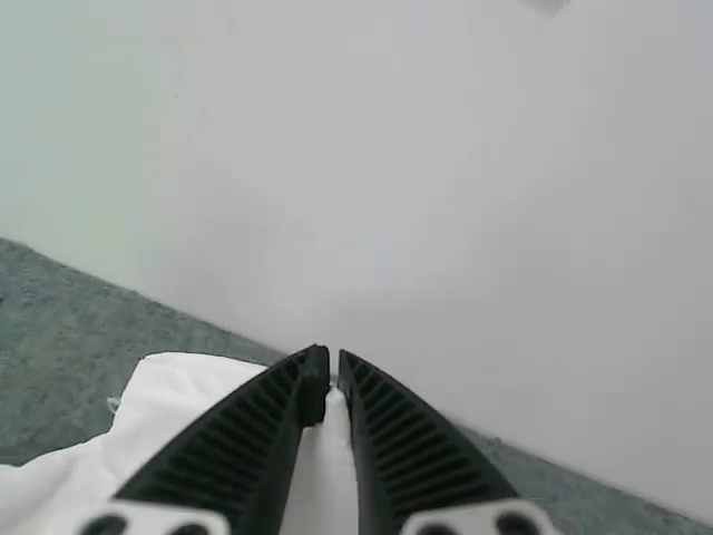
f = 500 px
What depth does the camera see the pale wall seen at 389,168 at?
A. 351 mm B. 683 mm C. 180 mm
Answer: A
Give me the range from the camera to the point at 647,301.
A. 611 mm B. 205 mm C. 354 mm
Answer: C
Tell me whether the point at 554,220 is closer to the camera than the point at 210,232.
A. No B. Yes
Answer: B
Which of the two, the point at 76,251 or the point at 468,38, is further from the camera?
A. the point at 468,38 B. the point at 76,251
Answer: B
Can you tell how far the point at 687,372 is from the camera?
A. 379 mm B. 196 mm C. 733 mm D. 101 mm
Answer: A
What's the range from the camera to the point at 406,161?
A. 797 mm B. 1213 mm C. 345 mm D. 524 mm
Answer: C
